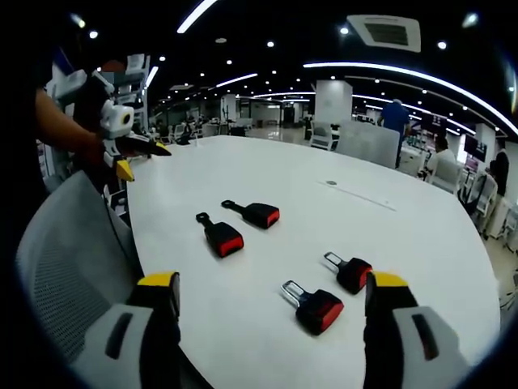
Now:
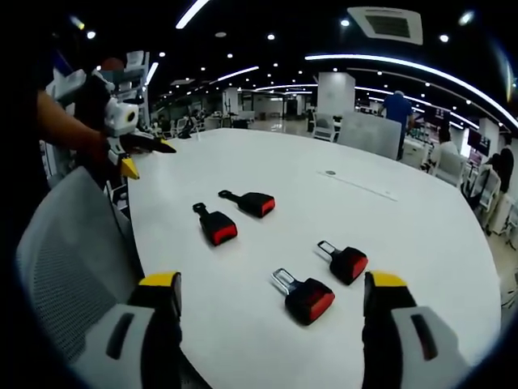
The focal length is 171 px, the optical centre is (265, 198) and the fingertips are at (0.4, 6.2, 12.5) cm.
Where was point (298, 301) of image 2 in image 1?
[308, 312]
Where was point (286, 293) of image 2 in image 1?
[296, 305]
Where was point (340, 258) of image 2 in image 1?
[347, 269]
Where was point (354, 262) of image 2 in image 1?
[360, 273]
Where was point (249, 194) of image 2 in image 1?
[253, 205]
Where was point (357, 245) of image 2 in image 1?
[361, 256]
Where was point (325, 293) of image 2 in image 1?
[335, 304]
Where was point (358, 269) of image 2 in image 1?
[364, 279]
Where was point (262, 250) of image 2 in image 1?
[269, 262]
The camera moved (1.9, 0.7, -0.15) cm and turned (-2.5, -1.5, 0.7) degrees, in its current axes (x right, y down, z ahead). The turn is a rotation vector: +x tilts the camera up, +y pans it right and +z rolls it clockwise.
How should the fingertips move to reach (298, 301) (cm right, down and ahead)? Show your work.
Match in image 1: (308, 312)
Lens distortion: too large to triangulate
Estimated depth ≈ 16.4 cm
Right of the camera ≈ 3.7 cm
Down from the camera ≈ 11.5 cm
Offset = (right, down, depth) - fingertips = (3.7, 11.5, 16.4) - (0.4, 6.2, 12.5) = (3.3, 5.3, 3.9) cm
Would the fingertips close on that exact spot? no
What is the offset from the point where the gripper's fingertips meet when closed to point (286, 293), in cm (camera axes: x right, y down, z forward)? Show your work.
Match in image 1: (296, 305)
Lens distortion: too large to triangulate
Estimated depth ≈ 19.8 cm
Right of the camera ≈ 2.7 cm
Down from the camera ≈ 12.4 cm
Offset = (right, down, depth) - fingertips = (2.7, 12.4, 19.8) - (0.4, 6.2, 12.5) = (2.3, 6.2, 7.3) cm
Would the fingertips close on that exact spot? no
